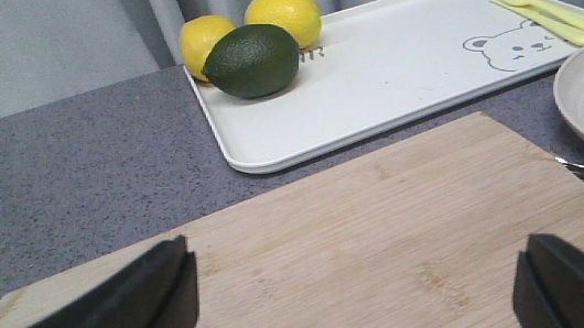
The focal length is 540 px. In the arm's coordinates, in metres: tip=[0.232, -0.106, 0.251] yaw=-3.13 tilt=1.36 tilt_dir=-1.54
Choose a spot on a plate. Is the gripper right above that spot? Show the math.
Plate: pixel (392, 59)
Going straight down, the gripper lands: below the picture
Offset right in the picture ≈ 0.033 m
Offset up in the picture ≈ 0.403 m
Picture right, in the arm's axes = (cos(yaw), sin(yaw)) = (cos(-3.13), sin(-3.13)) = (-1.000, -0.012)
Picture up, in the arm's axes = (-sin(yaw), cos(yaw)) = (0.012, -1.000)
Move = offset right × picture right + offset up × picture up = 0.033 × (-1.000, -0.012) + 0.403 × (0.012, -1.000) = (-0.028, -0.403) m
Goal = tip + move = (0.232, -0.106) + (-0.028, -0.403) = (0.204, -0.509) m
Length of the move = √((-0.028)² + (-0.403)²) = 0.404 m
Lined up (within 0.02 m)? 0.404 ≥ 0.02, so no
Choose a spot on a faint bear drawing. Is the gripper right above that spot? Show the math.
Faint bear drawing: pixel (512, 51)
Going straight down, the gripper lands: below the picture
Offset right in the picture ≈ 0.143 m
Offset up in the picture ≈ 0.389 m
Picture right, in the arm's axes = (cos(yaw), sin(yaw)) = (cos(-3.13), sin(-3.13)) = (-1.000, -0.012)
Picture up, in the arm's axes = (-sin(yaw), cos(yaw)) = (0.012, -1.000)
Move = offset right × picture right + offset up × picture up = 0.143 × (-1.000, -0.012) + 0.389 × (0.012, -1.000) = (-0.138, -0.391) m
Goal = tip + move = (0.232, -0.106) + (-0.138, -0.391) = (0.094, -0.497) m
Length of the move = √((-0.138)² + (-0.391)²) = 0.415 m
Lined up (within 0.02 m)? 0.415 ≥ 0.02, so no
